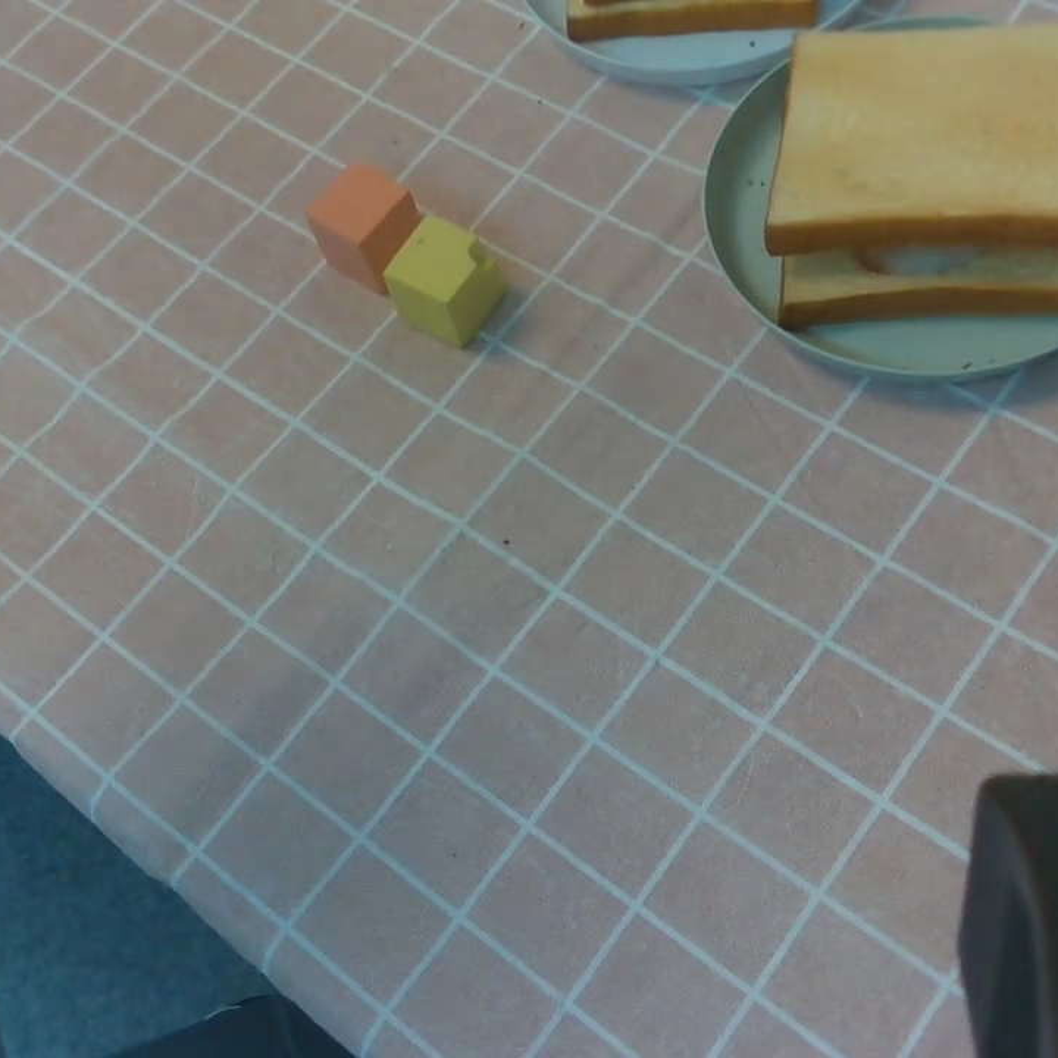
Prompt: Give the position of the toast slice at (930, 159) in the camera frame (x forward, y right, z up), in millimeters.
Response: 532, 159, 157

